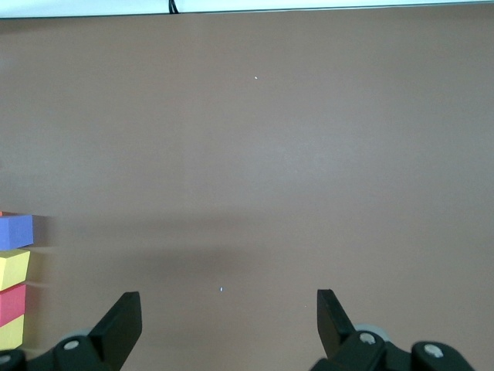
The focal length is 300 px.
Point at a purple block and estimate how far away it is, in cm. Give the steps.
Position in the image: (15, 230)
Opposite edges: (16, 216), (16, 248)
Apparent size = 248 - 216 = 32 px
Real size ≈ 6.2 cm
Depth = focal length * real size / apparent size = 300 * 6.2 / 32 = 58.1 cm
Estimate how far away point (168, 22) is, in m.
0.597
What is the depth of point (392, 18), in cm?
58.6
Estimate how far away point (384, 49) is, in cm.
58.7
